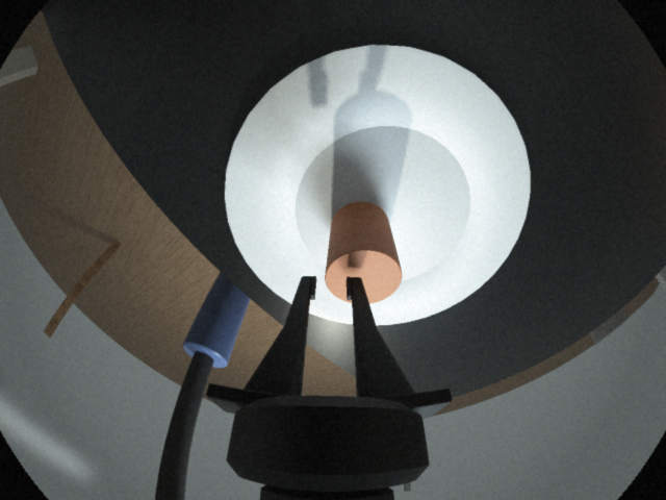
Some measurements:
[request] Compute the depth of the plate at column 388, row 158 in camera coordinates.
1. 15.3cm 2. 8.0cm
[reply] 1.
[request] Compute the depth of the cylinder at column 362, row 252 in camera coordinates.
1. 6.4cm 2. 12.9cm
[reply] 2.
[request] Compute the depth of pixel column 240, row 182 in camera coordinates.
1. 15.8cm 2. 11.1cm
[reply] 1.
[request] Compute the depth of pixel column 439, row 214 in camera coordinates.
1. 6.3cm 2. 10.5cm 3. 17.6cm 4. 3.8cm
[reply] 3.
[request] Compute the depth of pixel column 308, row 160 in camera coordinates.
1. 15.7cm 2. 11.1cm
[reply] 1.
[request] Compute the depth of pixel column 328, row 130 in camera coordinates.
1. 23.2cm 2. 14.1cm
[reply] 2.
